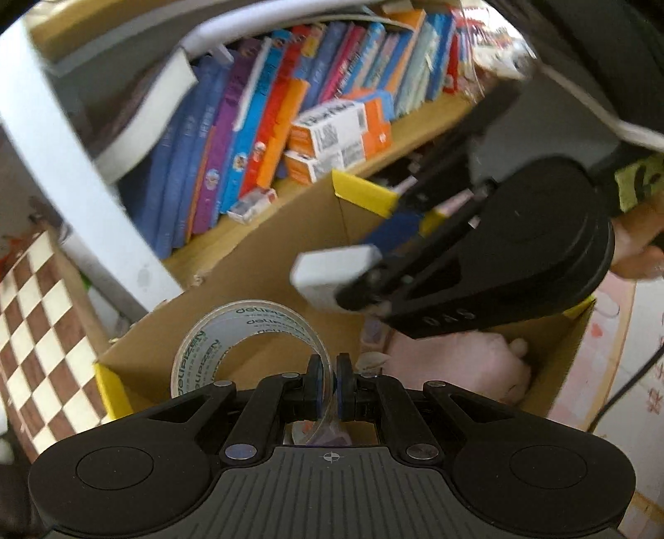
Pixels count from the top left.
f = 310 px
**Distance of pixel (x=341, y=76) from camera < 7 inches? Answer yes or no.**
no

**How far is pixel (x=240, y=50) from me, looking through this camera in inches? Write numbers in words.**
ten inches

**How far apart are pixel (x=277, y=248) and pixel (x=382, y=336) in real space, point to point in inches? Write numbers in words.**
four inches

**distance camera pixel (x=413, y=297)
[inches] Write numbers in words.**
four inches

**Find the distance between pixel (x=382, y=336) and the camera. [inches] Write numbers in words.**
eight inches

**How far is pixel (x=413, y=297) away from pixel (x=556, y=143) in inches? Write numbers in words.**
three inches

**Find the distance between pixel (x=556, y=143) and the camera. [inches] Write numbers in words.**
three inches

